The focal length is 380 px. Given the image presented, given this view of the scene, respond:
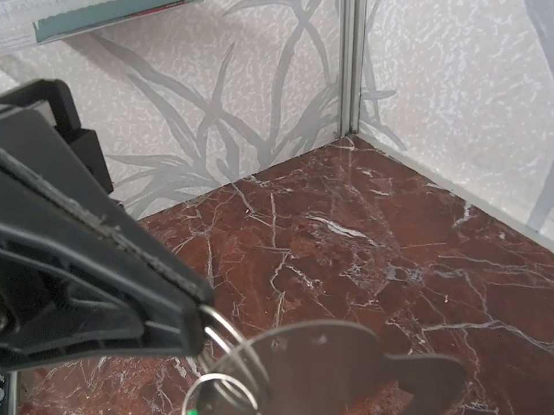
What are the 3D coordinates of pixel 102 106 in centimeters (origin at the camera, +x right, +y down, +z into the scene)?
(-31.0, -16.8, 64.5)

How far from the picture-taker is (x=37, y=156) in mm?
90

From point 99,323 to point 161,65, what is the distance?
2.144ft

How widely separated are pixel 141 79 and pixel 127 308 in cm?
66.1

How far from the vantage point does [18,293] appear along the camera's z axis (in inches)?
3.80

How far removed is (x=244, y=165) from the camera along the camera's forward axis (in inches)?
33.34

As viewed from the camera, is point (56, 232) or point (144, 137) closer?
point (56, 232)

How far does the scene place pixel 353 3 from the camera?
0.775 metres

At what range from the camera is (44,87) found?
13.0 centimetres

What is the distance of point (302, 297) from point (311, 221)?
0.153 m

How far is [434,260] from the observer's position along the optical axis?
581mm

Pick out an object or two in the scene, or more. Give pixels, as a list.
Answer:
- keyring [327, 357]

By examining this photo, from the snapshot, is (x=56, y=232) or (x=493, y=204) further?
(x=493, y=204)

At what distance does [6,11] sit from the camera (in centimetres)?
48.4

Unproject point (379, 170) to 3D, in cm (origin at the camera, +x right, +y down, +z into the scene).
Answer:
(17.4, -5.9, 76.0)

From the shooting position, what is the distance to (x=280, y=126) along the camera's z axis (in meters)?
0.848

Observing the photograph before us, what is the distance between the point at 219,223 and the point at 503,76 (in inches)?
17.59
